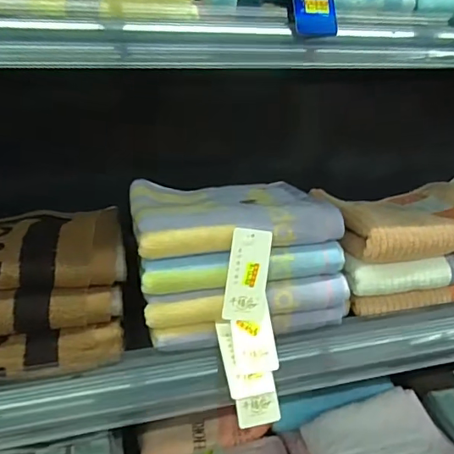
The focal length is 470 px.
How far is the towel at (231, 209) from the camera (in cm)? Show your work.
Opposite edges: (133, 219), (343, 219)
Real size ≈ 21.9 cm
Apparent size = 343 − 133 = 210 px
Depth = focal length × real size ÷ apparent size = 470 × 21.9 ÷ 210 = 49.0 cm
